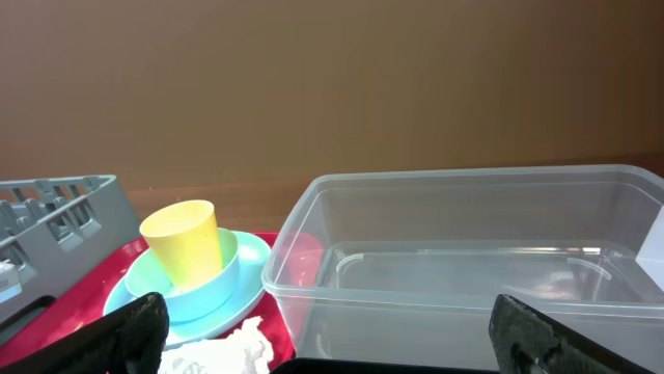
sideways offset of the blue plate at (188,331) from fingertips ... left by 0.137 m
gap fingertips the cup at (178,229) ... 0.305 m
the blue plate at (188,331) vertical alignment error from the gripper axis, hand camera ... down by 0.191 m
approach-axis distance from the gripper tips to the blue plate at (188,331) ... 0.162 m
